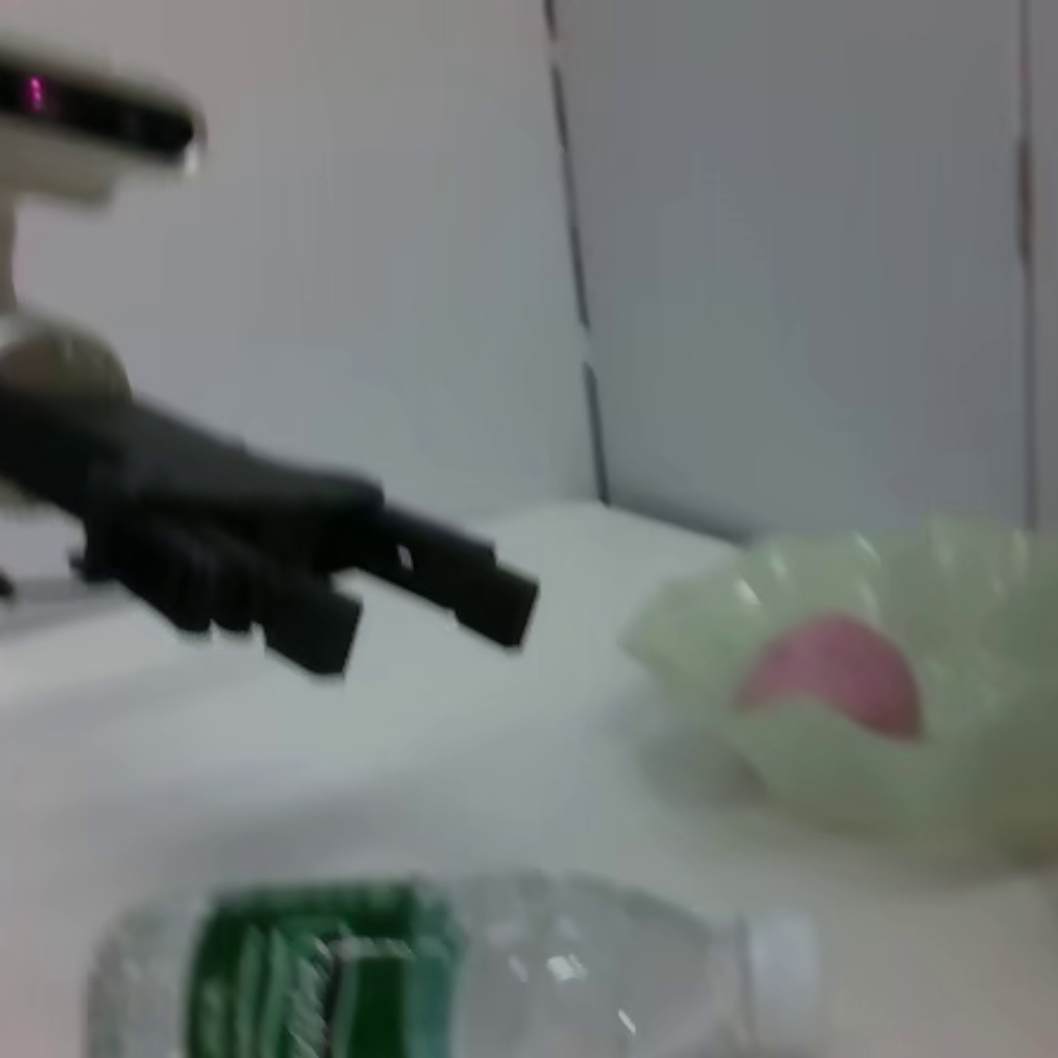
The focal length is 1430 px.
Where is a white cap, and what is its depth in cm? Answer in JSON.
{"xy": [785, 974], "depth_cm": 34.1}
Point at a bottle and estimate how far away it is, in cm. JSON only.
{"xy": [506, 1002], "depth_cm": 33.6}
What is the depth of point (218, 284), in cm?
83.0
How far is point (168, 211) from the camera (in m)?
0.807
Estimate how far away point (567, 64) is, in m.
0.872
